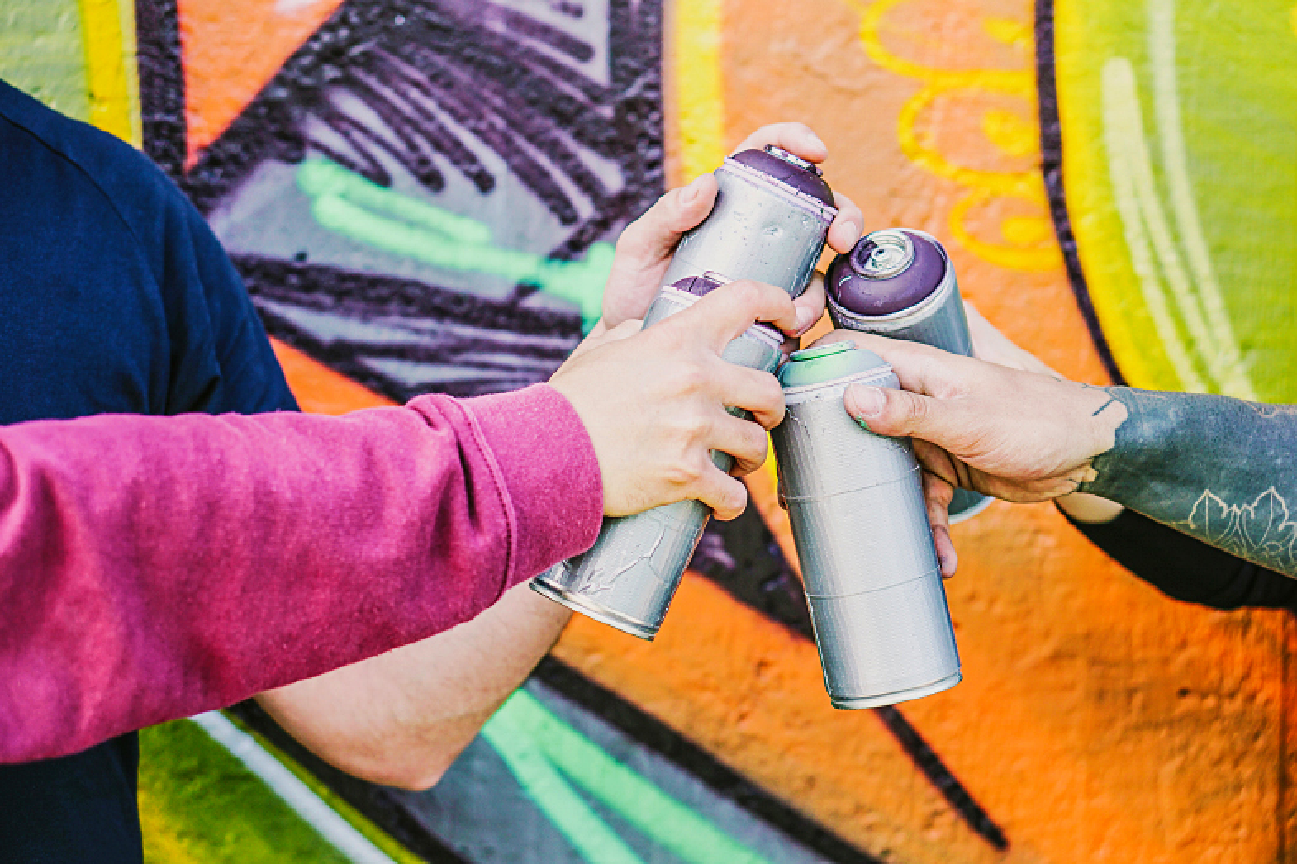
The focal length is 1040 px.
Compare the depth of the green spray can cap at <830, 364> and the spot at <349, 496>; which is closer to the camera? That would be the spot at <349, 496>.
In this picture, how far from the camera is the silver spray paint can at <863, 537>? About 488 mm from the camera.
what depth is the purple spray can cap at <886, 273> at About 528 mm.
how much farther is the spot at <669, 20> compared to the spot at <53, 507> By about 420 mm.
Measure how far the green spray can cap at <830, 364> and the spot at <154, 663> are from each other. I'd say 311 mm.
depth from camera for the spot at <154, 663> Maybe 359 mm.
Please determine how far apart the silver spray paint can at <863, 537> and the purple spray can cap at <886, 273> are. Approximately 138 mm.
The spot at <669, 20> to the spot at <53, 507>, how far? approx 577 mm
